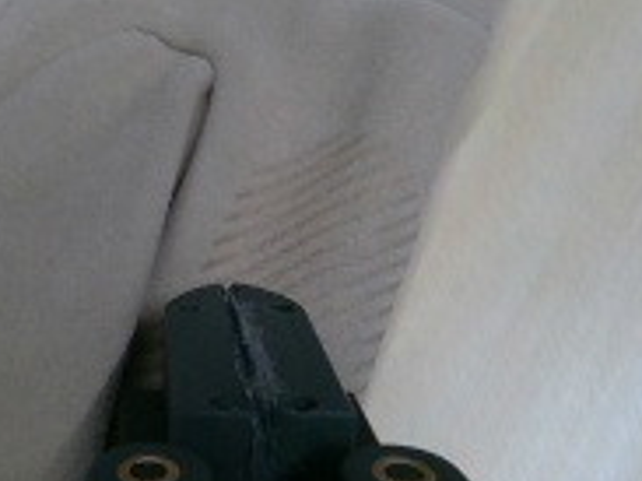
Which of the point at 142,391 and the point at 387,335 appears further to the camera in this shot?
the point at 387,335

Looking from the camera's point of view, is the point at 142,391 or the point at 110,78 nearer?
the point at 142,391

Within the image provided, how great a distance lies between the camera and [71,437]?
8.7cm

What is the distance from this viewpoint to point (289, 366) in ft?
0.282

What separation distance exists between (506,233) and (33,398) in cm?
8.9

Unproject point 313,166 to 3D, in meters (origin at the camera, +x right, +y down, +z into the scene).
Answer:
(-0.002, -0.012, 0.127)

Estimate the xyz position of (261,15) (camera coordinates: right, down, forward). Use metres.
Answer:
(-0.012, -0.041, 0.144)

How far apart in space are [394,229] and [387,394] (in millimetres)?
26

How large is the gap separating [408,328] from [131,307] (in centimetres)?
5.1

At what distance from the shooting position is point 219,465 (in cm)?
7.7

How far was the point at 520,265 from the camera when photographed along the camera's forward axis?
5.57 inches

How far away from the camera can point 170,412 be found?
0.251 ft

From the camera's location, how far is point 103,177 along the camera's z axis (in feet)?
0.363

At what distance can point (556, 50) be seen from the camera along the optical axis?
166 mm

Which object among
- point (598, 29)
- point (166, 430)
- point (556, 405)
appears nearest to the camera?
point (166, 430)

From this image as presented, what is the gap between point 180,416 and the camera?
0.076 meters

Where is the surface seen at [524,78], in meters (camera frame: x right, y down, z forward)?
(0.038, -0.031, 0.161)

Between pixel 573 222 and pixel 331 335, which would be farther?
pixel 573 222

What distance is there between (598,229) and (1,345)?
0.107 metres

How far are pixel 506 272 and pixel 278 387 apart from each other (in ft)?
0.227

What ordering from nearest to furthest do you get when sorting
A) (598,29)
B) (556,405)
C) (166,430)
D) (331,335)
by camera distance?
(166,430) < (331,335) < (556,405) < (598,29)

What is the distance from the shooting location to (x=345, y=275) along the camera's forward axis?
0.114 metres

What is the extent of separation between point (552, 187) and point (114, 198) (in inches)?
3.24
